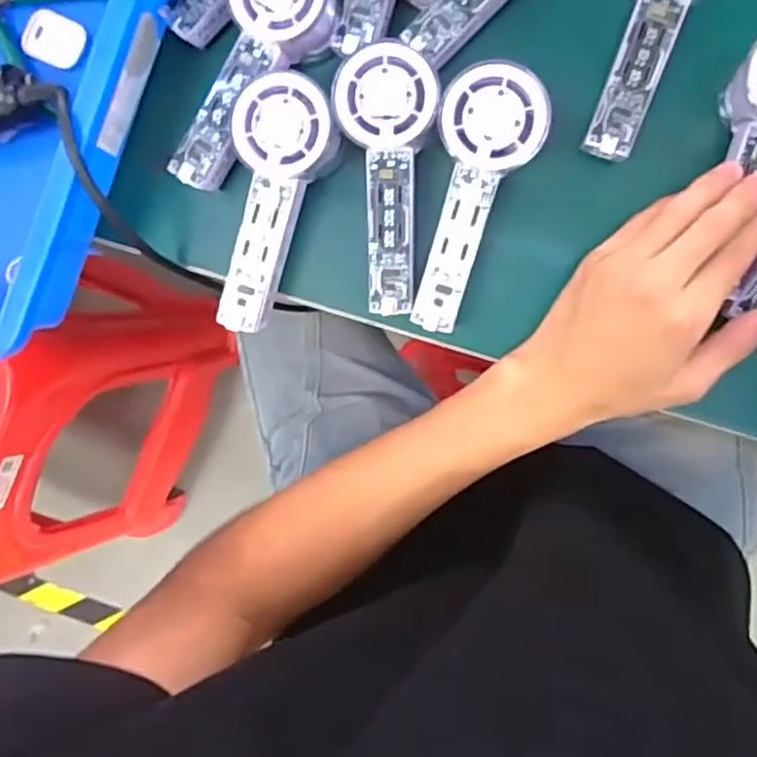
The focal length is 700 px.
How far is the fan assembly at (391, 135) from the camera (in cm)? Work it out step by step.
Opposite edges: (403, 45), (370, 314)
Real size ≈ 15.6 cm
Size in pixels = sqrt((403 - 370)^2 + (314 - 45)^2) = 271 px
Distance from the camera = focal length * real size / size in pixels = 700 * 15.6 / 271 = 40.3 cm
